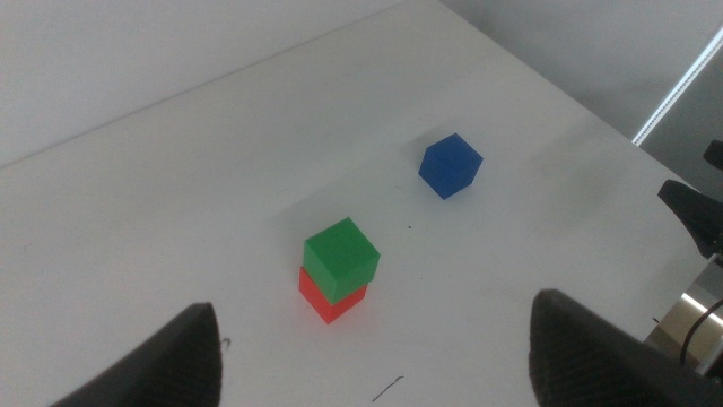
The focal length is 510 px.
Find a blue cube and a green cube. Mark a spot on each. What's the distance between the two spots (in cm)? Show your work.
Blue cube: at (453, 159), depth ≈ 62.4 cm
Green cube: at (340, 252), depth ≈ 45.2 cm
Offset in the image plane ≈ 16.3 cm
Depth offset = 62.4 - 45.2 = 17.2 cm
Total distance = √(offset in the image plane² + depth offset²) = √(16.3² + 17.2²) = 23.7 cm
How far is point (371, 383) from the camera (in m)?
0.501
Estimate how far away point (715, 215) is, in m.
0.436
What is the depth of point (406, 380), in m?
0.506
